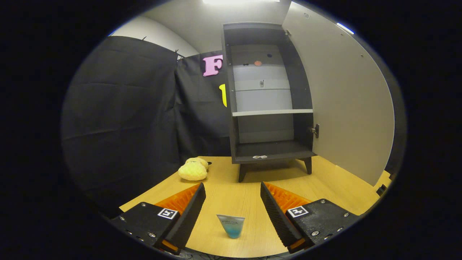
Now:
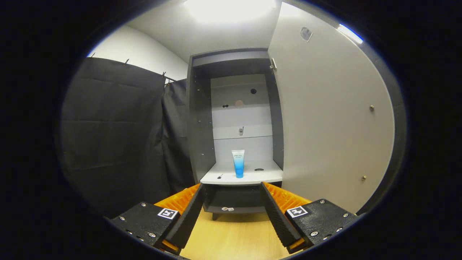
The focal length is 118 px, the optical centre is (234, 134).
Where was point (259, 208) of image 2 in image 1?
hidden
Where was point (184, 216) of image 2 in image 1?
on the gripper
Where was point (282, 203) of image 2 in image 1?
on the gripper
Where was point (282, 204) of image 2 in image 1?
on the gripper
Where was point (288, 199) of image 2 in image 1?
on the gripper
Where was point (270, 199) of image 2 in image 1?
on the gripper
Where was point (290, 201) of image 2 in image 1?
on the gripper
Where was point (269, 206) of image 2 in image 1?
on the gripper
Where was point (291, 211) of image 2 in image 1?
on the gripper
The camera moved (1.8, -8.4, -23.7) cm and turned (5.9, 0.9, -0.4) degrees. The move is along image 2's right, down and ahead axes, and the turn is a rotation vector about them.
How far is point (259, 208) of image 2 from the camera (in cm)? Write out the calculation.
Same point in image 1: hidden, so can't triangulate
Estimated depth: about 47.1 cm
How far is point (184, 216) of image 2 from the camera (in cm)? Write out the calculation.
Same point in image 1: it moves with the camera, so can't triangulate
Estimated depth: about 6.7 cm
